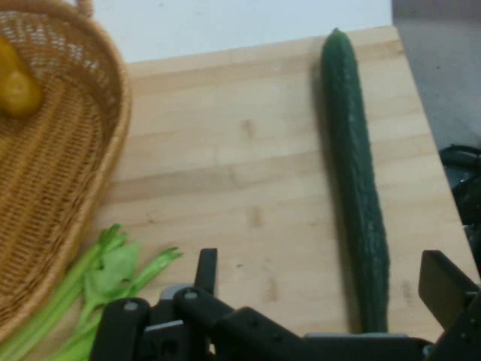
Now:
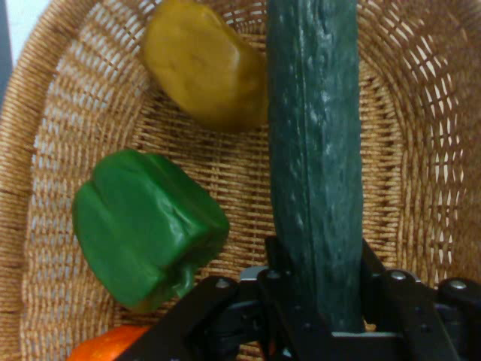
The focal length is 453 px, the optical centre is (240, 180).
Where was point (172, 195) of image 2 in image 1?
out of view
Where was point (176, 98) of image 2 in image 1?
out of view
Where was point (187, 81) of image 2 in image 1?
out of view
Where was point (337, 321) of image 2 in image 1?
out of view
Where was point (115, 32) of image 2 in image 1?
out of view
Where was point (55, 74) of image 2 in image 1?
out of view
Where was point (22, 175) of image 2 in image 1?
out of view
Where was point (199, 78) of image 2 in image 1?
out of view
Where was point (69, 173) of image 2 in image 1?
out of view
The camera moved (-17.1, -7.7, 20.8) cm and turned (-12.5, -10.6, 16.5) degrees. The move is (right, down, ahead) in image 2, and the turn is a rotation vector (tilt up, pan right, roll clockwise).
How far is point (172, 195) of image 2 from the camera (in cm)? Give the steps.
In image 1: out of view, so can't triangulate
Depth ≈ 23.8 cm
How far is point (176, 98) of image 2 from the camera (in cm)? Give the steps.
In image 1: out of view, so can't triangulate
Depth ≈ 25.4 cm
